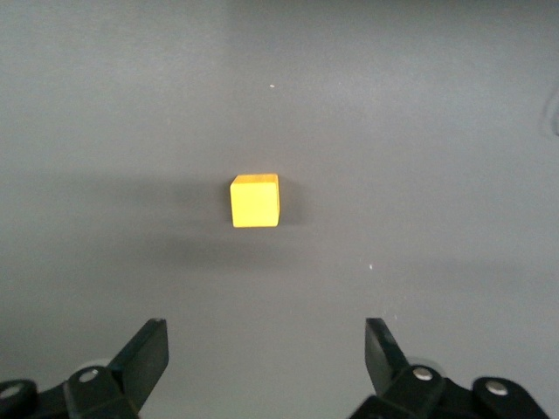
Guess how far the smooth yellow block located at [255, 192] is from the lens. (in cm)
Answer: 36.4 centimeters.
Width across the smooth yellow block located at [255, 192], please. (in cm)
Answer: 5.2 centimeters.
